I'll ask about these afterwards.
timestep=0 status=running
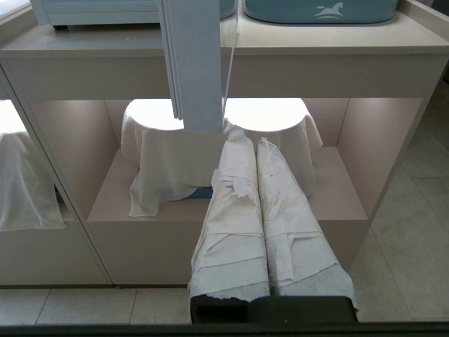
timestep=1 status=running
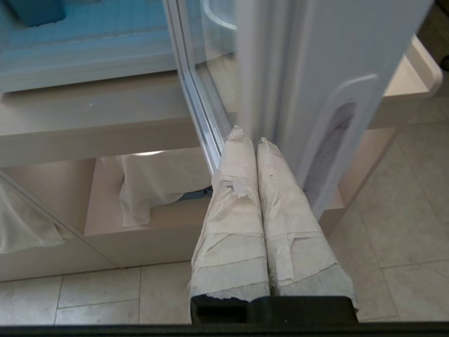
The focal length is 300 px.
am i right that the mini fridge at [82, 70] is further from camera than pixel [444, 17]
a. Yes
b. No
b
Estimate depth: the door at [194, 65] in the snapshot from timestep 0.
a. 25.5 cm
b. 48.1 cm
a
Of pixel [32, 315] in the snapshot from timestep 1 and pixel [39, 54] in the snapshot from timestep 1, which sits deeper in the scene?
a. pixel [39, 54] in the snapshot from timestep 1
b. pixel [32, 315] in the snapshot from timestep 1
b
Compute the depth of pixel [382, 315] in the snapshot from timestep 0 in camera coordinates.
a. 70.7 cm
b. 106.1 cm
b
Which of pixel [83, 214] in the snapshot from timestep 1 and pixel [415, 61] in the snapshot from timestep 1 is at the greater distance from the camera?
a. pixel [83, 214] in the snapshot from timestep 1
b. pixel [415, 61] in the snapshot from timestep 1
a
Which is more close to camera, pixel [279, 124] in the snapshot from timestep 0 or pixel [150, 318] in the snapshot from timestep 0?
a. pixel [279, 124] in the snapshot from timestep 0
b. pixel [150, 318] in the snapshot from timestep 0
a
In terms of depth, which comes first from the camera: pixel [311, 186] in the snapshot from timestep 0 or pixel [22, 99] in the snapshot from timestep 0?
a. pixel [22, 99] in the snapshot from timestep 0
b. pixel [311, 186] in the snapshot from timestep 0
a
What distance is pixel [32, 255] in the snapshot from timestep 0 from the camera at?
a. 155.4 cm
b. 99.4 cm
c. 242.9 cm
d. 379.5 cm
b
